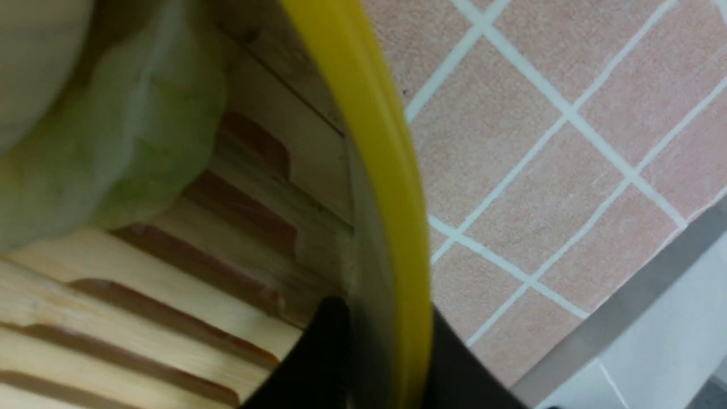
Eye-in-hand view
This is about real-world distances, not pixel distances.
<question>What's the straight distance from pixel (311, 259) over to pixel (182, 305)? Write numbers in words.</question>
<answer>three centimetres</answer>
<question>Judging from the image, how far is pixel (67, 98) from pixel (194, 315)? Write numbers in words.</question>
<answer>six centimetres</answer>
<question>Give me the range from the camera to pixel (311, 259). Write numbers in words.</question>
<answer>eleven centimetres</answer>
<question>I want to know how far pixel (46, 122) is from pixel (438, 196). Write numbers in words.</question>
<answer>ten centimetres</answer>
<question>Of pixel (67, 98) and pixel (438, 196), which has the smaller depth?</question>
<answer>pixel (67, 98)</answer>
<question>How far into the scene is pixel (194, 315), counting from the camera? Write numbers in words.</question>
<answer>eleven centimetres</answer>
